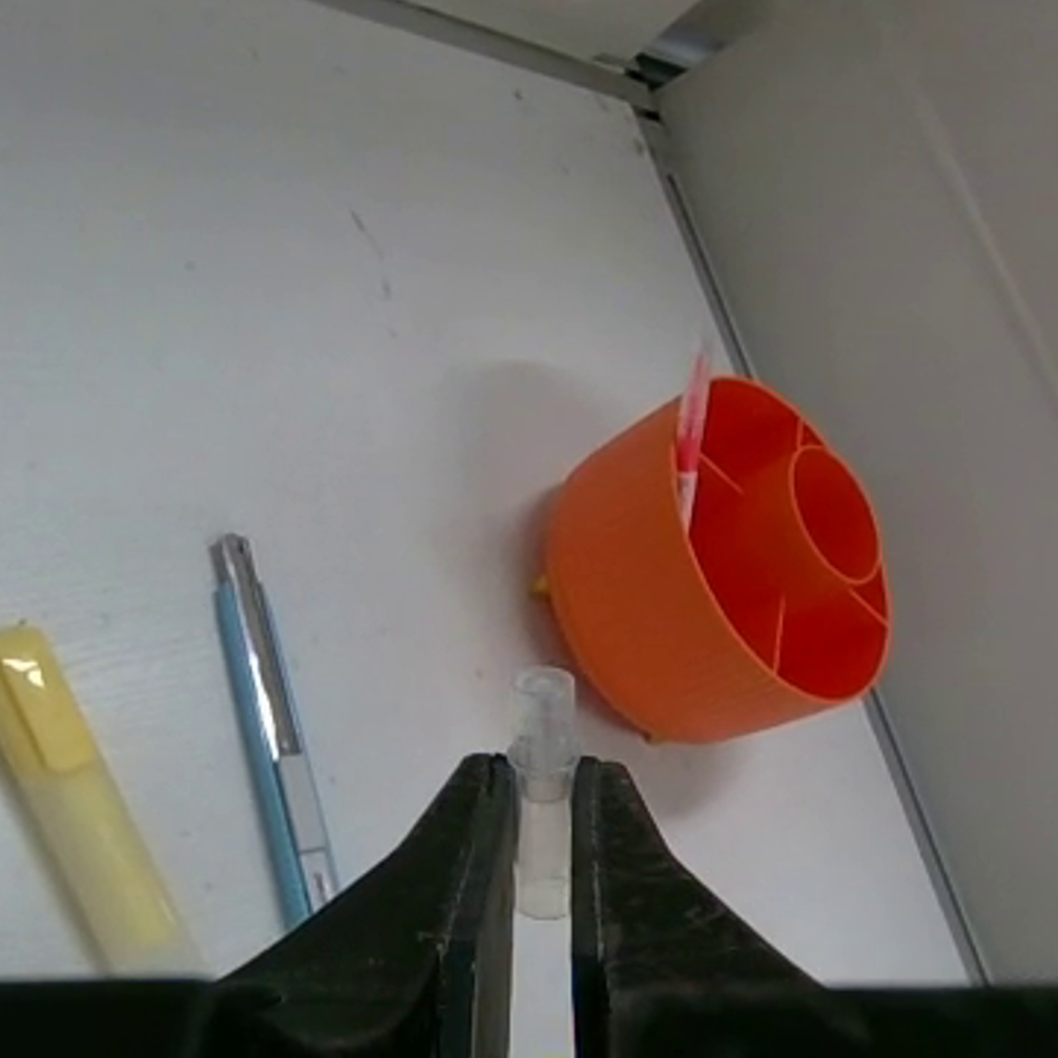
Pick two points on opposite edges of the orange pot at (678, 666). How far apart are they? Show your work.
True span ≈ 14.6 cm
Edge pixels: (556, 615), (871, 510)
Apparent span = √((871 − 556)² + (615 − 510)²) = 332 px
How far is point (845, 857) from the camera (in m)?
0.613
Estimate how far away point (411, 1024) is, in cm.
6.1
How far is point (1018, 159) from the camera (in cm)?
65.9
